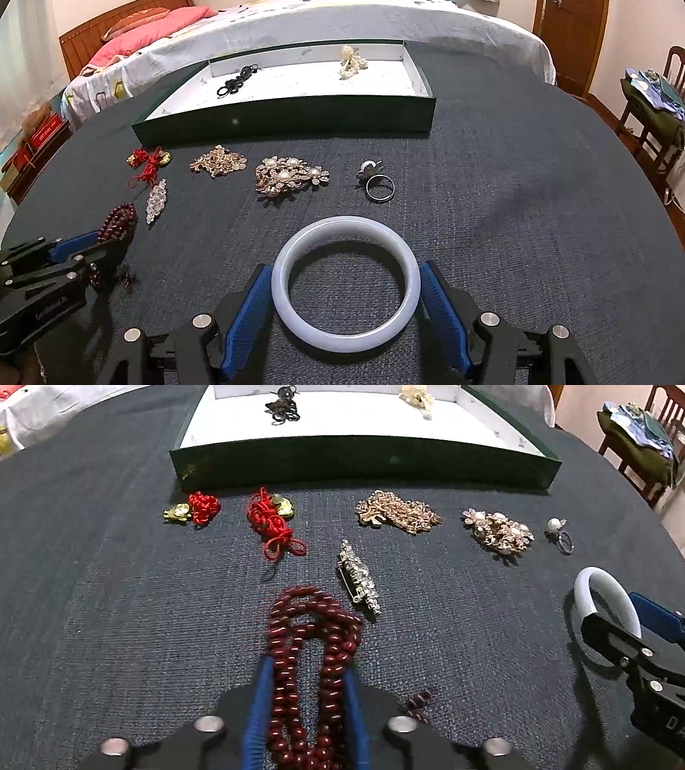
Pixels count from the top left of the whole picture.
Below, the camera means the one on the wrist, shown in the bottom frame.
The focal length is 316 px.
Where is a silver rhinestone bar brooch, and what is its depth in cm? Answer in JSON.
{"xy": [358, 580], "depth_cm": 14.9}
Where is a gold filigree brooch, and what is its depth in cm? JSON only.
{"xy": [396, 511], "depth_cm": 18.9}
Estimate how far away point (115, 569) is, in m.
0.162
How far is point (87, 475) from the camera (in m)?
0.231
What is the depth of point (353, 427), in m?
0.270
